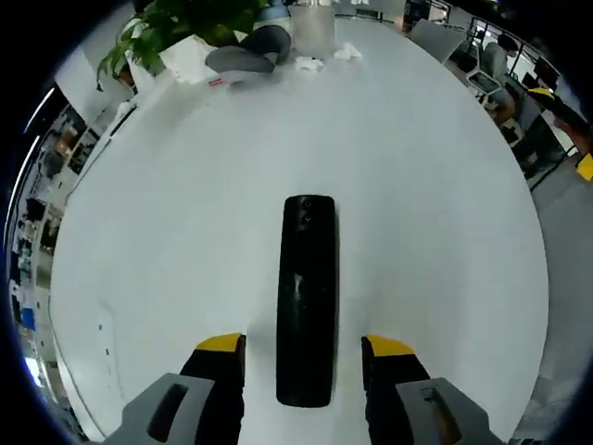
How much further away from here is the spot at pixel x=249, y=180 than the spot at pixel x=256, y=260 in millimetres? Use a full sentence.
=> Compared with the spot at pixel x=256, y=260, the spot at pixel x=249, y=180 is farther from the lens by 24 mm.
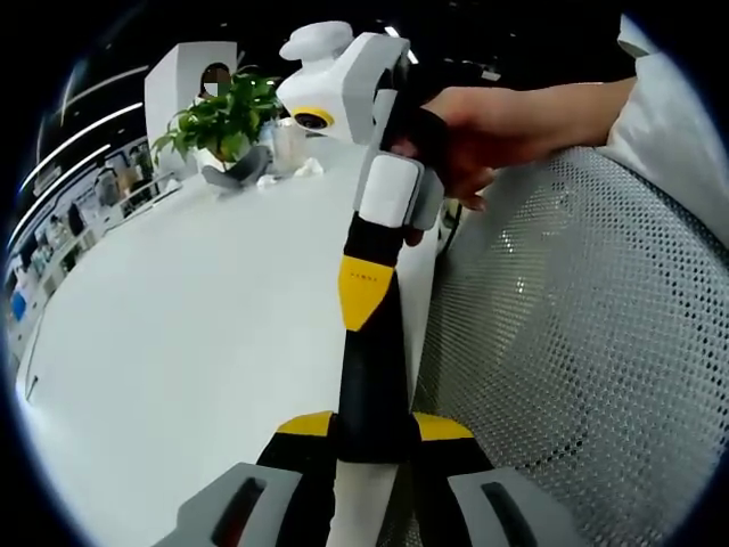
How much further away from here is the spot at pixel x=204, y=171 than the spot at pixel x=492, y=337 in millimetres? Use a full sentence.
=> Compared with the spot at pixel x=492, y=337, the spot at pixel x=204, y=171 is farther from the lens by 241 mm.
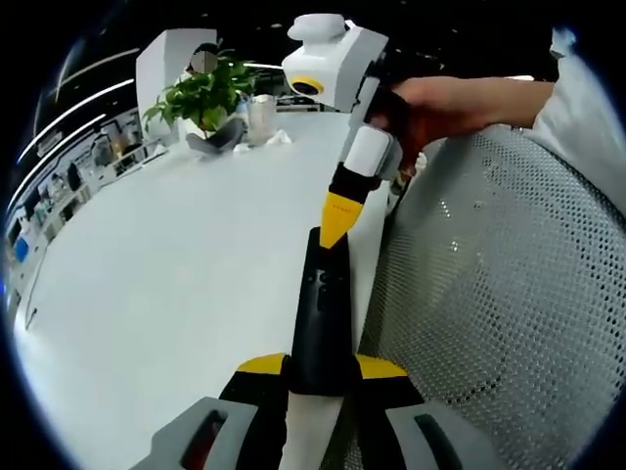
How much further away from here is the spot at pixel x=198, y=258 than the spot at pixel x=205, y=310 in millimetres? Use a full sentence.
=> Compared with the spot at pixel x=205, y=310, the spot at pixel x=198, y=258 is farther from the lens by 42 mm.
